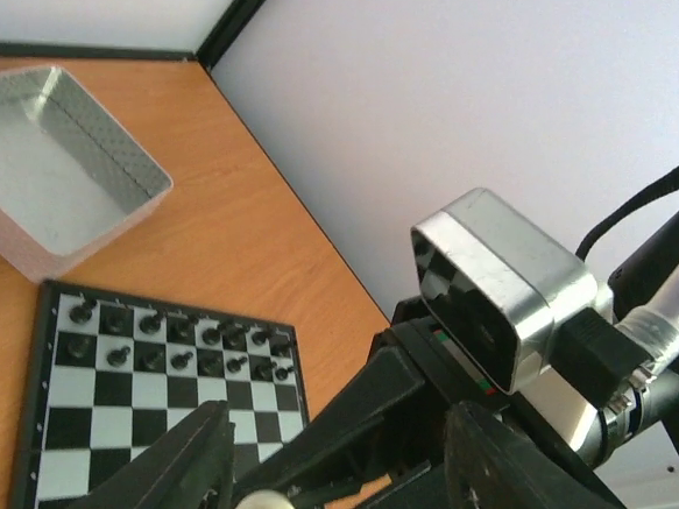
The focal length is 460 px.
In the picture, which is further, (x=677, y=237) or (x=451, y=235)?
(x=677, y=237)

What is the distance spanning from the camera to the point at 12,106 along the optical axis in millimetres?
461

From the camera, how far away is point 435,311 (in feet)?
0.460

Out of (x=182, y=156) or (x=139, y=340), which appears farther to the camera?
(x=182, y=156)

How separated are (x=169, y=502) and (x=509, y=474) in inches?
1.99

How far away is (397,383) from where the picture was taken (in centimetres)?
14.7

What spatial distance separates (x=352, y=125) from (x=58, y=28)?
424 millimetres

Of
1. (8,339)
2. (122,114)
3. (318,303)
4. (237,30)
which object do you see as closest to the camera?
(8,339)

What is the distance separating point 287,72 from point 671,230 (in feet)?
2.328

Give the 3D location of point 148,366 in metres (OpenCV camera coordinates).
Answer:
(-0.173, 0.101, 0.406)

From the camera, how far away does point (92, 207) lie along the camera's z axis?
47.0 centimetres

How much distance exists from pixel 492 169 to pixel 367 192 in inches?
8.10

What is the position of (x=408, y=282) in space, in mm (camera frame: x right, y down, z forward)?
(121, 49, 804)

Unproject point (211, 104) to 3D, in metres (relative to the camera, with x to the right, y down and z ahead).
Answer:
(-0.202, -0.237, 0.718)

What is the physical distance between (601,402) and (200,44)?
0.855 meters

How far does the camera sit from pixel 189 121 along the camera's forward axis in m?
0.655

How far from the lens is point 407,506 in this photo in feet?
0.403

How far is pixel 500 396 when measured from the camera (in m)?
0.146

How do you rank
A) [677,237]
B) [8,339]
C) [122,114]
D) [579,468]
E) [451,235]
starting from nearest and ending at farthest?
1. [451,235]
2. [579,468]
3. [677,237]
4. [8,339]
5. [122,114]

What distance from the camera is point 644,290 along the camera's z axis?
16.8 cm

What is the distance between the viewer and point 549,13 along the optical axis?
0.594 metres

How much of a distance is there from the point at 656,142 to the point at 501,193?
200 mm

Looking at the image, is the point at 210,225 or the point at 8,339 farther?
the point at 210,225
